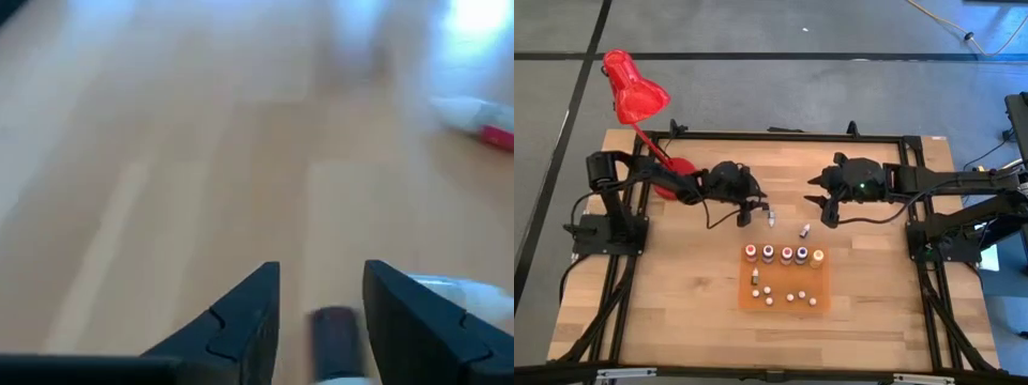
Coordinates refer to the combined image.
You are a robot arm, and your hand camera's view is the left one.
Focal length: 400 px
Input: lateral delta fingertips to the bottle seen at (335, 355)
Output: right 0.9 cm
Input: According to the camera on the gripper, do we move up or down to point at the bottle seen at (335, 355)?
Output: down
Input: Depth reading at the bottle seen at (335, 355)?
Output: approx. 12.4 cm
